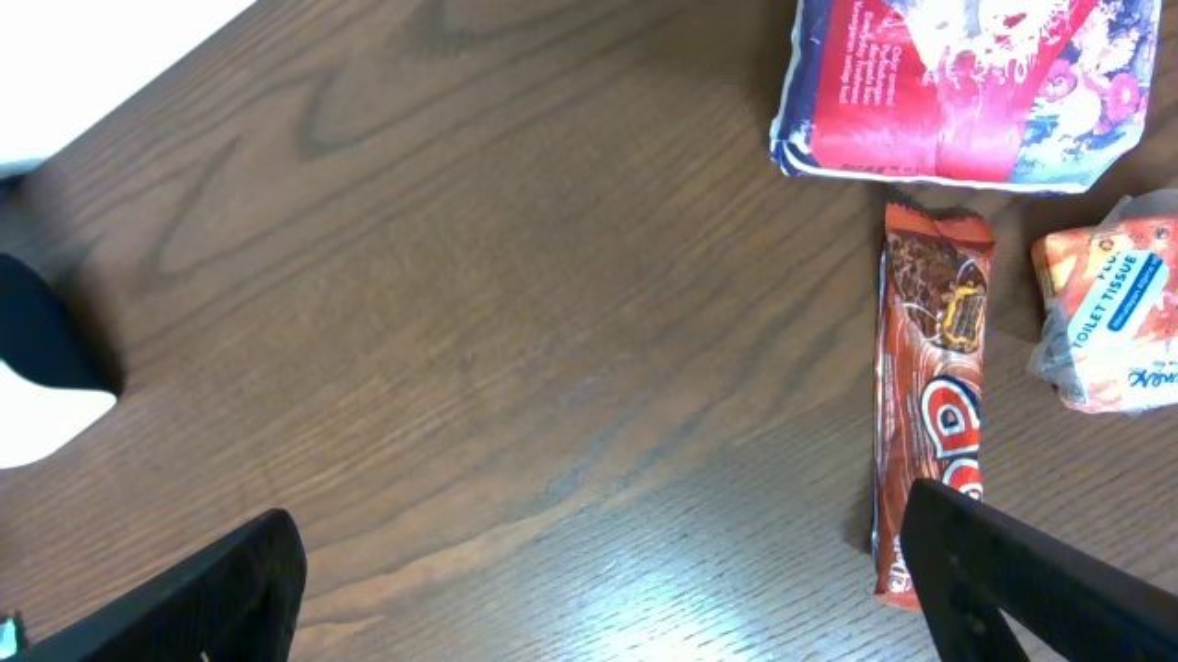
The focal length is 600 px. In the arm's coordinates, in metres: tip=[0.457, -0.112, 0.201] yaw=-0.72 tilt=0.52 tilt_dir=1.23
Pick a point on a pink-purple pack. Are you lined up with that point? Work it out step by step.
Pink-purple pack: at (970, 92)
Spot straight below the gripper: (671, 418)
Error right in the picture ≈ 0.114 m
Error up in the picture ≈ 0.129 m
Picture right, in the arm's axes = (cos(yaw), sin(yaw)) = (cos(-0.72), sin(-0.72)) = (0.752, -0.659)
Picture up, in the arm's axes = (-sin(yaw), cos(yaw)) = (0.659, 0.752)
Move = error right × picture right + error up × picture up = 0.114 × (0.752, -0.659) + 0.129 × (0.659, 0.752) = (0.171, 0.022) m
Goal = tip + move = (0.457, -0.112) + (0.171, 0.022) = (0.628, -0.090) m
Length of the move = √(0.171² + 0.022²) = 0.172 m
Lined up (within 0.02 m)? 0.172 ≥ 0.02, so no
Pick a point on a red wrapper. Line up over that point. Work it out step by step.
Red wrapper: at (934, 273)
Spot straight below the gripper: (671, 418)
Error right in the picture ≈ 0.116 m
Error up in the picture ≈ 0.069 m
Picture right, in the arm's axes = (cos(yaw), sin(yaw)) = (cos(-0.72), sin(-0.72)) = (0.752, -0.659)
Picture up, in the arm's axes = (-sin(yaw), cos(yaw)) = (0.659, 0.752)
Move = error right × picture right + error up × picture up = 0.116 × (0.752, -0.659) + 0.069 × (0.659, 0.752) = (0.133, -0.025) m
Goal = tip + move = (0.457, -0.112) + (0.133, -0.025) = (0.590, -0.137) m
Length of the move = √(0.133² + (-0.025)²) = 0.135 m
Lined up already (within 0.02 m)? 0.135 ≥ 0.02, so no
